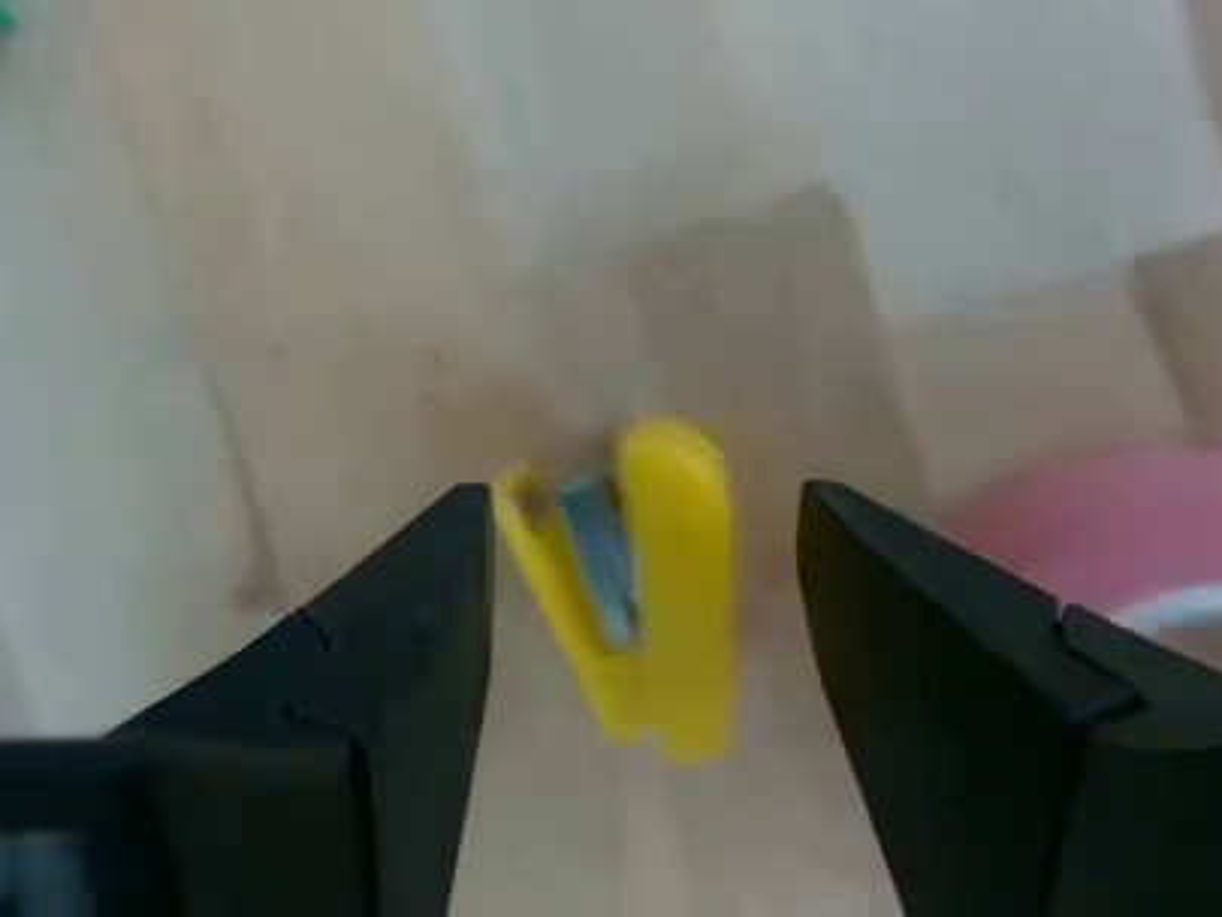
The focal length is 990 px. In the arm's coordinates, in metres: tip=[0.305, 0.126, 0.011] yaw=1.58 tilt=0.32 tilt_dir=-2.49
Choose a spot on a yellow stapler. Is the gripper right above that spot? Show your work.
Yellow stapler: at (617, 535)
Going straight down, the gripper lands at: (670, 533)
Gap right in the image ≈ -0.007 m
Gap up in the image ≈ -0.002 m
Image right, in the arm's axes = (cos(yaw), sin(yaw)) = (cos(1.58), sin(1.58)) = (-0.009, 1.000)
Image up, in the arm's axes = (-sin(yaw), cos(yaw)) = (-1.000, -0.009)
Move = gap right × image right + gap up × image up = -0.007 × (-0.009, 1.000) + (-0.002) × (-1.000, -0.009) = (0.002, -0.007) m
Goal = tip + move = (0.305, 0.126) + (0.002, -0.007) = (0.307, 0.119) m
Length of the move = √(0.002² + (-0.007)²) = 0.007 m
Lined up (within 0.02 m)? 0.007 < 0.02, so yes
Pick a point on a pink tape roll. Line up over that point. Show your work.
Pink tape roll: at (1139, 529)
Going straight down, the gripper lands at: (670, 533)
Gap right in the image ≈ 0.050 m
Gap up in the image ≈ 0.002 m
Image right, in the arm's axes = (cos(yaw), sin(yaw)) = (cos(1.58), sin(1.58)) = (-0.009, 1.000)
Image up, in the arm's axes = (-sin(yaw), cos(yaw)) = (-1.000, -0.009)
Move = gap right × image right + gap up × image up = 0.050 × (-0.009, 1.000) + 0.002 × (-1.000, -0.009) = (-0.002, 0.050) m
Goal = tip + move = (0.305, 0.126) + (-0.002, 0.050) = (0.303, 0.176) m
Length of the move = √((-0.002)² + 0.050²) = 0.050 m
Lined up before moving (within 0.02 m)? 0.050 ≥ 0.02, so no
